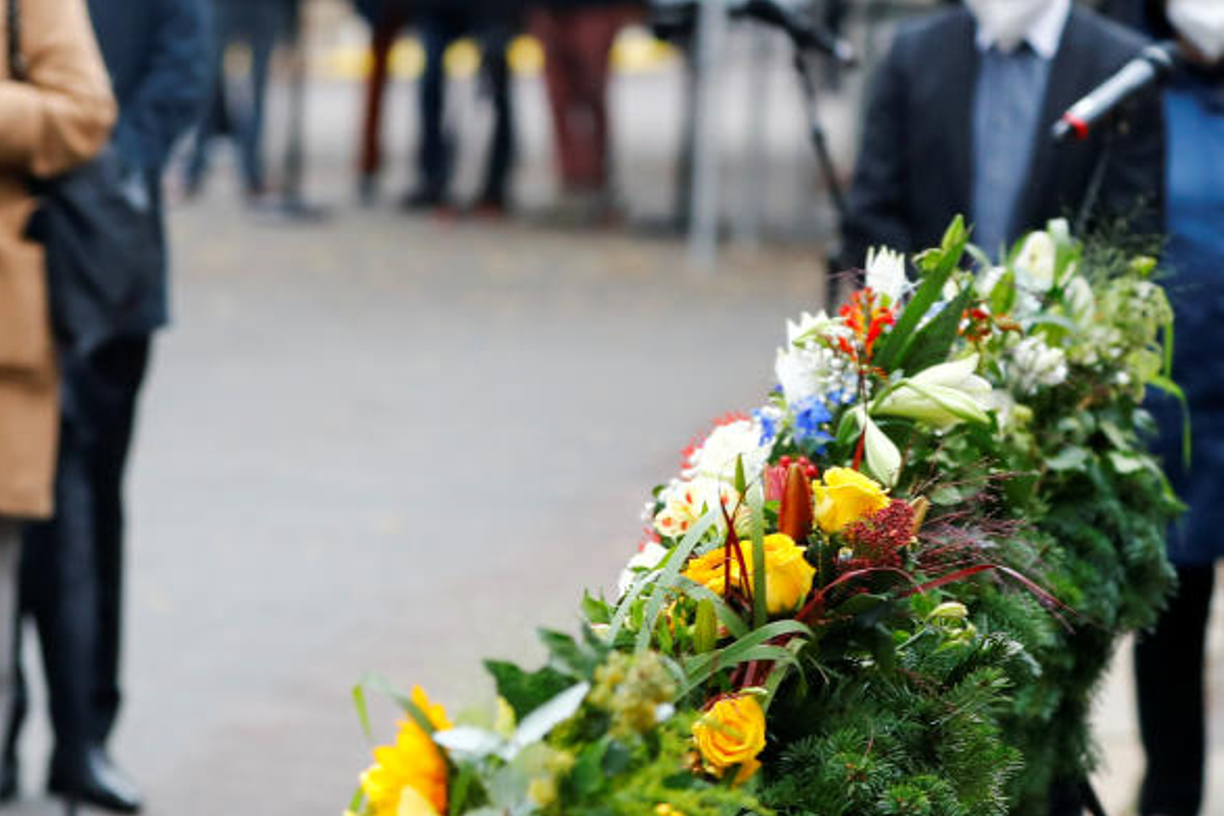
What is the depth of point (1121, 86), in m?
10.539
